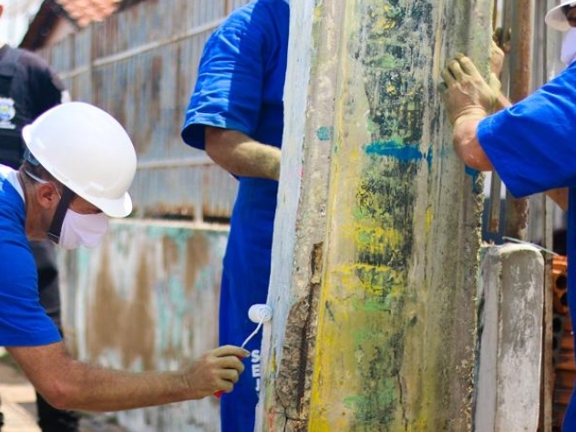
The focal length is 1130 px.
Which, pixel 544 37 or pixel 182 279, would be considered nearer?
pixel 544 37

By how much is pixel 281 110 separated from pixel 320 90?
554mm

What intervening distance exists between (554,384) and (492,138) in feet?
4.47

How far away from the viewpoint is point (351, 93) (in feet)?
9.88

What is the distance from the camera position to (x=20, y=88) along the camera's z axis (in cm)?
499

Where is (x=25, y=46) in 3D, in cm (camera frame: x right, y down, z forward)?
(-573, -371, 2446)

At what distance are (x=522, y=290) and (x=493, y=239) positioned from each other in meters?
0.27

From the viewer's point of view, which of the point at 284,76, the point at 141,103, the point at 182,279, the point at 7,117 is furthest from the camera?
the point at 141,103

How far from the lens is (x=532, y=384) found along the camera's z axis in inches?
139

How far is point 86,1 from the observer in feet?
68.8

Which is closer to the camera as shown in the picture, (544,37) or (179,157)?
(544,37)

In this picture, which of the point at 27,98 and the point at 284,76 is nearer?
the point at 284,76

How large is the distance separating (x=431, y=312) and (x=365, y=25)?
0.79 meters

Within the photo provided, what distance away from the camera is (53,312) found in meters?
4.96

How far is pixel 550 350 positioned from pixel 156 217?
3633 mm

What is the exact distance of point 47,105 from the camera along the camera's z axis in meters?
5.07

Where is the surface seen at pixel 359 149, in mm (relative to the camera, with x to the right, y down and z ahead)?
(189, -178, 3022)

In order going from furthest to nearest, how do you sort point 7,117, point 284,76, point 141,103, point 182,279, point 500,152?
1. point 141,103
2. point 182,279
3. point 7,117
4. point 284,76
5. point 500,152

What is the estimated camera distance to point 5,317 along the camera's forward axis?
2.60 m

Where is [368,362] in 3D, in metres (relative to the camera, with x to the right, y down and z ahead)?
(0.22, 0.39, 3.05)

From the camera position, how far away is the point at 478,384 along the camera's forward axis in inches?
143

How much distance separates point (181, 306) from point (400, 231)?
311 centimetres

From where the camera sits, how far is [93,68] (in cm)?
812
